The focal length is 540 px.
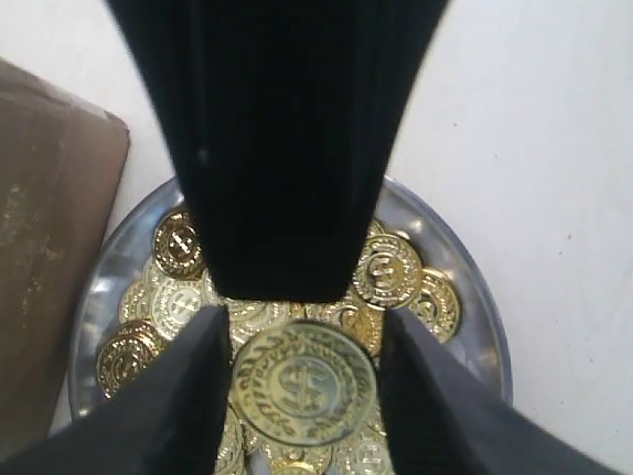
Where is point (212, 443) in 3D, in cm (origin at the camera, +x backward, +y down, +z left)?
(-10.4, 3.8, 1.9)

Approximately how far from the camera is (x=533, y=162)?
0.240 m

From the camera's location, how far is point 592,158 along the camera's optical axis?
23.6 cm

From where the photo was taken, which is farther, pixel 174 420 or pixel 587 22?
pixel 587 22

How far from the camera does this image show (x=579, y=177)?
237 mm

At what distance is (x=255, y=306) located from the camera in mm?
253

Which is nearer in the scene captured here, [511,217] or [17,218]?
[17,218]

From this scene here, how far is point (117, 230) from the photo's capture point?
26.3cm

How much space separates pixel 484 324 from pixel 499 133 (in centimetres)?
8.4

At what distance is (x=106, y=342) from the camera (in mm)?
265

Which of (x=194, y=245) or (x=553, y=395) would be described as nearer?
(x=553, y=395)

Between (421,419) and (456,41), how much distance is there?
205 mm

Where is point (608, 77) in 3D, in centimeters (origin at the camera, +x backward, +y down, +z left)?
(-23.5, -6.9, -12.6)

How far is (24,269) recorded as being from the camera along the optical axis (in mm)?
230

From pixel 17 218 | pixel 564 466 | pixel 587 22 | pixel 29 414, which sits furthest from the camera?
pixel 29 414

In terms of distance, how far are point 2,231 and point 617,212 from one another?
0.250 meters

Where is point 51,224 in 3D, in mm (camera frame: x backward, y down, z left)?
(-238, -6, 117)

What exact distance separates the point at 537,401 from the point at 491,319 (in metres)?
0.041

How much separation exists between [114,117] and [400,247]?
6.07 inches

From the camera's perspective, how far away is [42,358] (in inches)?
10.19

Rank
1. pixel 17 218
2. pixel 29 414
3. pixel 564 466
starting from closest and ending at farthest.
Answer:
pixel 564 466 → pixel 17 218 → pixel 29 414

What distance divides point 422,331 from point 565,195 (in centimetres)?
16.1

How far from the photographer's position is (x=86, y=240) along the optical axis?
0.266 m
